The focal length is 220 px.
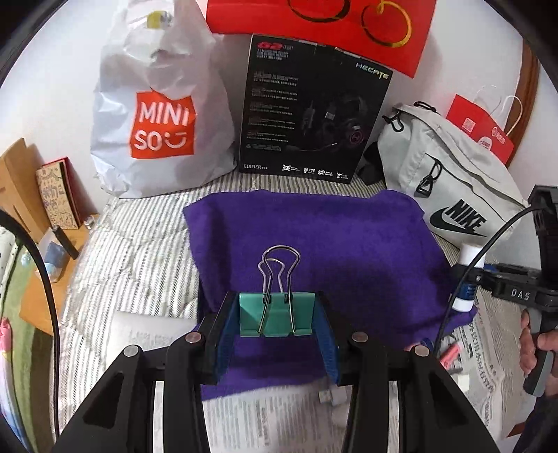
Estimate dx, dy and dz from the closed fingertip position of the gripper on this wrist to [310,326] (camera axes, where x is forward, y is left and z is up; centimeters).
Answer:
(-1.7, -2.0, -1.3)

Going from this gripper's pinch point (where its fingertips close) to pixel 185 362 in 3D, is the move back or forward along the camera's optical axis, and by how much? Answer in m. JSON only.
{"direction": "back", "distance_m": 0.071}

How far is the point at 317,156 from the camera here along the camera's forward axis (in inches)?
13.20

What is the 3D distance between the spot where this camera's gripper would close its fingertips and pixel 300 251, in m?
0.133

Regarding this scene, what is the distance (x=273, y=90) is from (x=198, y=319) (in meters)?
0.292

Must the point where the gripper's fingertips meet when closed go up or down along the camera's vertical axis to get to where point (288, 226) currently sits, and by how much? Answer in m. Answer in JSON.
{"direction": "up", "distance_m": 0.056}

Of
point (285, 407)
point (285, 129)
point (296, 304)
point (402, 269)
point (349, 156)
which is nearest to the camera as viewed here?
point (296, 304)

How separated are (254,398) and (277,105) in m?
0.353

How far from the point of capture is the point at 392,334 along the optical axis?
201mm

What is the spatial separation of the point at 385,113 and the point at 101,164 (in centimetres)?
51.9

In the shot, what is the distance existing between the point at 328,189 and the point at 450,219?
0.239m

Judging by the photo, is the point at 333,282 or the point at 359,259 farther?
the point at 359,259

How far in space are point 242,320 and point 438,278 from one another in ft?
0.981

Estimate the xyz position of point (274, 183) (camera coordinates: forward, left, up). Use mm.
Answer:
(349, 2, 99)

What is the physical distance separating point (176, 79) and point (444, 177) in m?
0.398

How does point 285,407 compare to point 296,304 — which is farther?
point 285,407

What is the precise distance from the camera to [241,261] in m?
0.238

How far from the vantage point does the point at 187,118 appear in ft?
0.623

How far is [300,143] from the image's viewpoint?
0.313 meters

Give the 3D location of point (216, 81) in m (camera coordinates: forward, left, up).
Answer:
(0.191, 0.069, 0.187)

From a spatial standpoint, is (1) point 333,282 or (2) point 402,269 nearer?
(1) point 333,282

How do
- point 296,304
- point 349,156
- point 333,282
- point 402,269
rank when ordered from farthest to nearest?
point 349,156 → point 402,269 → point 333,282 → point 296,304

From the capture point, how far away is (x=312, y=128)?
0.964 feet

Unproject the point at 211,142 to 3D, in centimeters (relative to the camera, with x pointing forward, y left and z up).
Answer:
(25.8, 8.6, 13.5)

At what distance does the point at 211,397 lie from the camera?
0.144 meters

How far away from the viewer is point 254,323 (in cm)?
11.0

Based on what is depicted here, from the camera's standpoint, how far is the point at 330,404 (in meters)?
0.155
